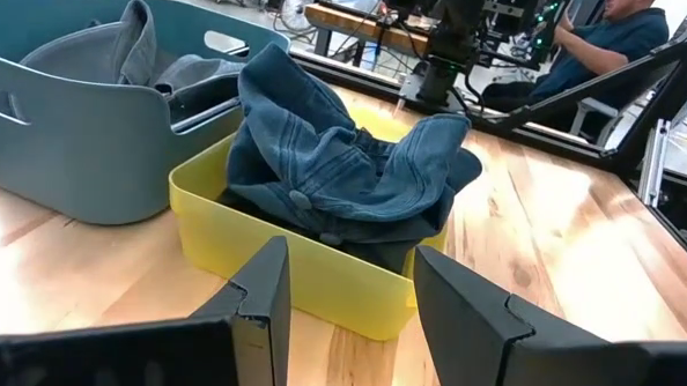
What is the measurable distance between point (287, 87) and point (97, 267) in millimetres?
190

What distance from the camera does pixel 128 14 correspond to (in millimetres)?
376

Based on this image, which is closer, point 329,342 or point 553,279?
point 329,342

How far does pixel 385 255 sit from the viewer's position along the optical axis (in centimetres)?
26.9

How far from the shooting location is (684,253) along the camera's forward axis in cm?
45.1

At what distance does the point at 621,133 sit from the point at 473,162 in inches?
24.55

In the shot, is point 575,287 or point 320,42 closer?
point 575,287

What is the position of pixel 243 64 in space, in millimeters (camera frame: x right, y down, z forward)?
(-115, -149, 434)

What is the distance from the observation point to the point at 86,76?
341 millimetres

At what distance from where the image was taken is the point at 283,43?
419mm

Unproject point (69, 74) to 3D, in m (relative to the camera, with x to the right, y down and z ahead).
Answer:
(-0.244, -0.106, 0.332)

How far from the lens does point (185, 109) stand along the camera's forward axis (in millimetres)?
366

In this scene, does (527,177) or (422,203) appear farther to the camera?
(527,177)

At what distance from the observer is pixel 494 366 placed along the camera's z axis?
0.213 feet

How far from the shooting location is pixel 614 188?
0.574 m

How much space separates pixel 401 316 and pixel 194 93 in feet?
0.919

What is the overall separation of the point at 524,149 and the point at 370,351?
521mm

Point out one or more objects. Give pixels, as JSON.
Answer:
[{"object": "seated person", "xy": [619, 35]}]
